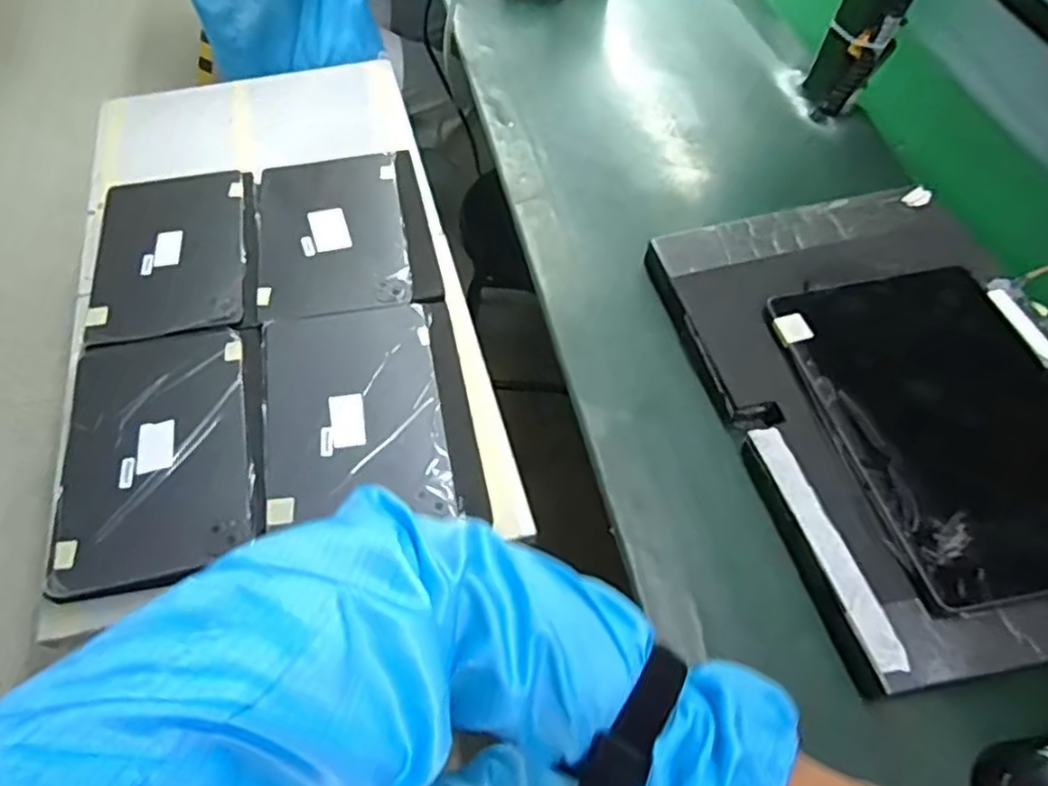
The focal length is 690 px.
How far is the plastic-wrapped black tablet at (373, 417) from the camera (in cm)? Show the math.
Edge pixels: (418, 303), (418, 511)
Real size ≈ 20.4 cm
Apparent size = 511 - 303 = 208 px
Depth = focal length × real size / apparent size = 690 × 20.4 / 208 = 67.7 cm
